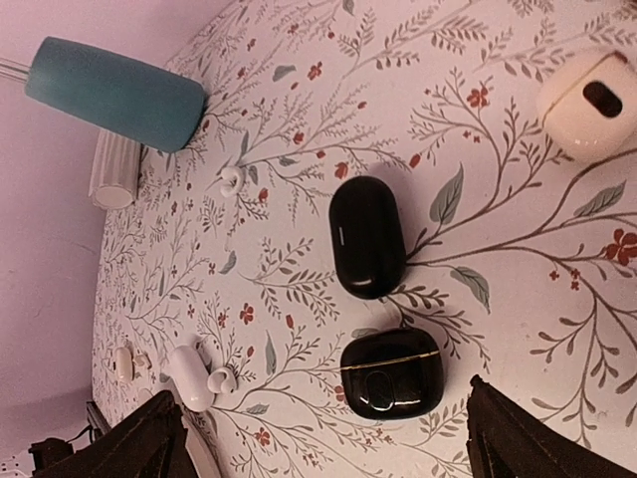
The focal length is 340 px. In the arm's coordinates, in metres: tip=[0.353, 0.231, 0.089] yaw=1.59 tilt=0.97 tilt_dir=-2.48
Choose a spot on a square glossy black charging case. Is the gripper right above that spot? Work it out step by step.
Square glossy black charging case: pixel (390, 373)
Spot straight below the gripper: (412, 382)
Gap right in the image ≈ -0.010 m
Gap up in the image ≈ 0.004 m
Image right, in the arm's axes = (cos(yaw), sin(yaw)) = (cos(1.59), sin(1.59)) = (-0.019, 1.000)
Image up, in the arm's axes = (-sin(yaw), cos(yaw)) = (-1.000, -0.019)
Move = gap right × image right + gap up × image up = -0.010 × (-0.019, 1.000) + 0.004 × (-1.000, -0.019) = (-0.004, -0.010) m
New position = tip + move = (0.353, 0.231) + (-0.004, -0.010) = (0.349, 0.221) m
Length of the move = √((-0.004)² + (-0.010)²) = 0.011 m
Lined up (within 0.02 m)? 0.011 < 0.02, so yes
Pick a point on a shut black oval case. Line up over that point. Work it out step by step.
Shut black oval case: pixel (367, 238)
Spot straight below the gripper: (412, 382)
Gap right in the image ≈ -0.019 m
Gap up in the image ≈ 0.069 m
Image right, in the arm's axes = (cos(yaw), sin(yaw)) = (cos(1.59), sin(1.59)) = (-0.019, 1.000)
Image up, in the arm's axes = (-sin(yaw), cos(yaw)) = (-1.000, -0.019)
Move = gap right × image right + gap up × image up = -0.019 × (-0.019, 1.000) + 0.069 × (-1.000, -0.019) = (-0.069, -0.020) m
New position = tip + move = (0.353, 0.231) + (-0.069, -0.020) = (0.284, 0.211) m
Length of the move = √((-0.069)² + (-0.020)²) = 0.072 m
Lined up already (within 0.02 m)? 0.072 ≥ 0.02, so no
